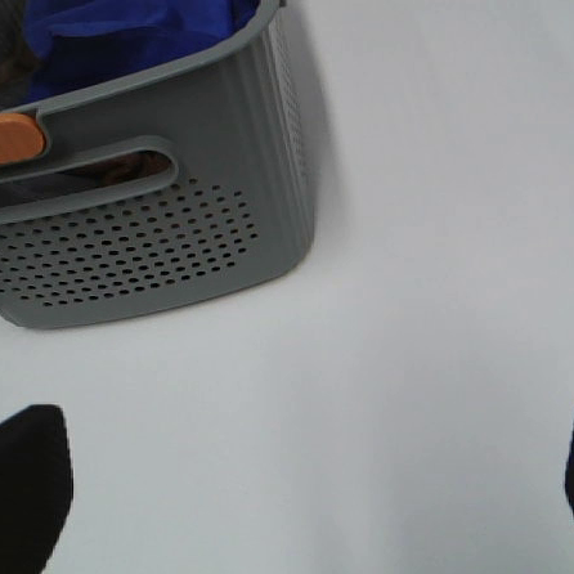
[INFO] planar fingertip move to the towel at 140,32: Left by 129 mm / up by 76 mm.
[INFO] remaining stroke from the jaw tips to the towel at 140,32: 418 mm.
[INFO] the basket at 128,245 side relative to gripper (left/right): Left.
